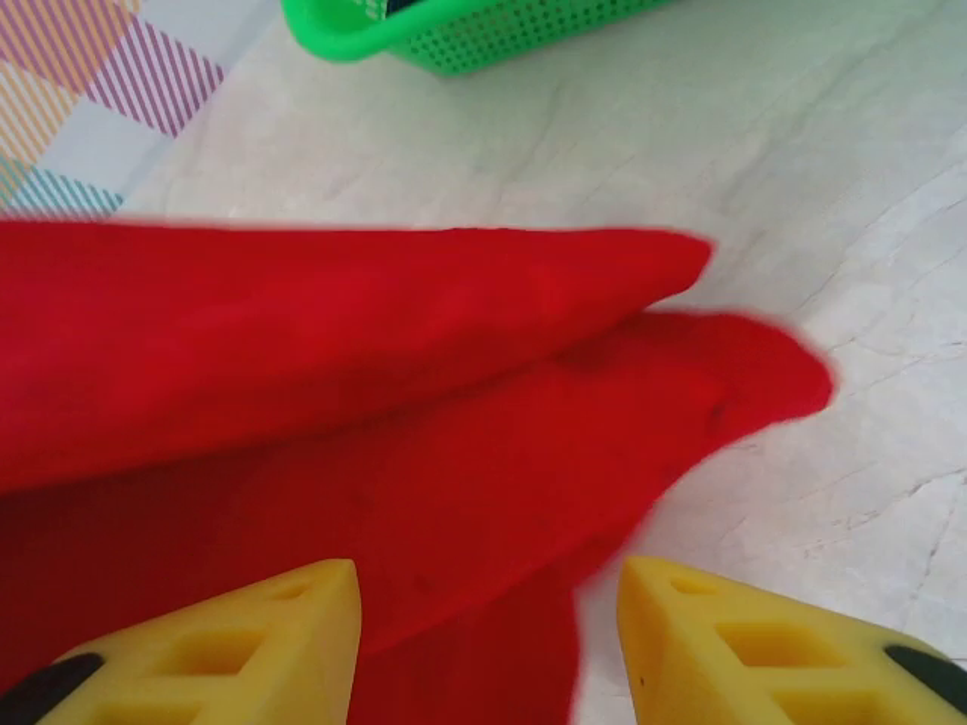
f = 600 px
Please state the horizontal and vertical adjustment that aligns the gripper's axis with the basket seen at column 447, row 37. left 19 millimeters, then up 91 millimeters
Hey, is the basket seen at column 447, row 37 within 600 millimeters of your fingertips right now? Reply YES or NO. YES
